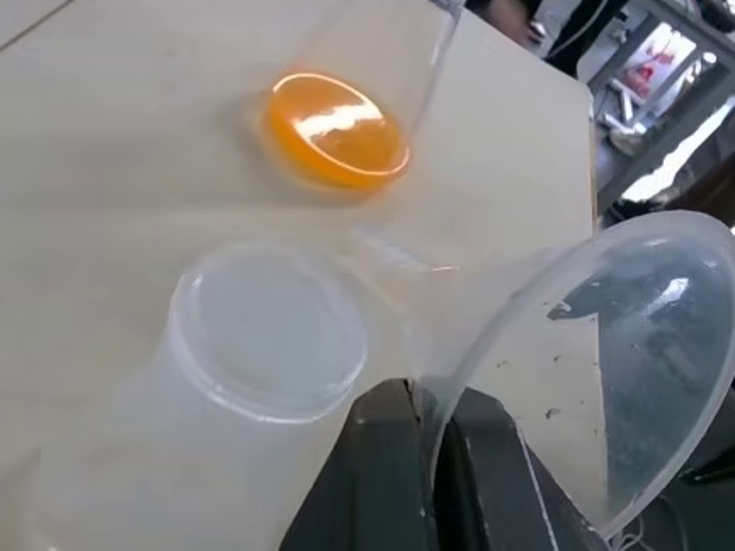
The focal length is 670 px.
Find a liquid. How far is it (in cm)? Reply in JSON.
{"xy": [327, 126], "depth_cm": 39.4}
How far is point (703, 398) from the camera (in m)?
0.13
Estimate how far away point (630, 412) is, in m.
0.13
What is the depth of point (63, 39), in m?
0.35
